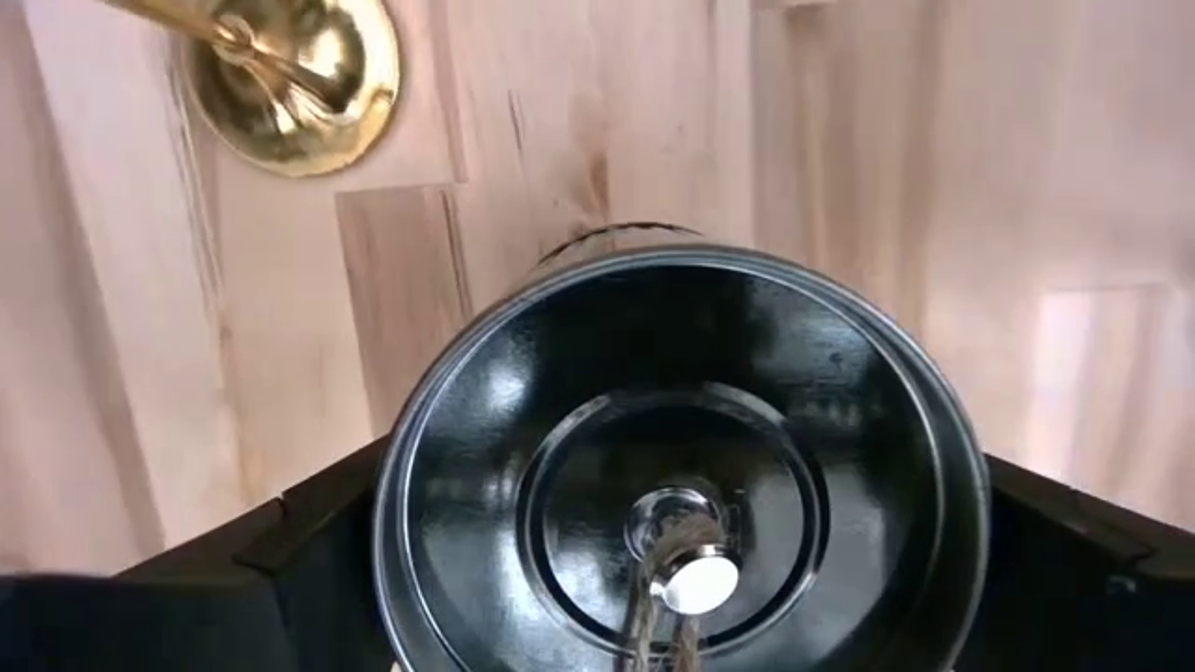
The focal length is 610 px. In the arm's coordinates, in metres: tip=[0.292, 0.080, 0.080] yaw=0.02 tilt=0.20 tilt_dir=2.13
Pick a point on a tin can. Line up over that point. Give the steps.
Tin can: pixel (676, 488)
Going straight down, the gripper lands at: (668, 439)
Gap right in the image ≈ 0.001 m
Gap up in the image ≈ 0.003 m
Image right, in the arm's axes = (cos(yaw), sin(yaw)) = (cos(0.02), sin(0.02)) = (1.000, 0.020)
Image up, in the arm's axes = (-sin(yaw), cos(yaw)) = (-0.020, 1.000)
Move = gap right × image right + gap up × image up = 0.001 × (1.000, 0.020) + 0.003 × (-0.020, 1.000) = (0.001, 0.003) m
Goal = tip + move = (0.292, 0.080) + (0.001, 0.003) = (0.293, 0.083) m
Length of the move = √(0.001² + 0.003²) = 0.003 m
Already lined up (within 0.02 m)? 0.003 < 0.02, so yes
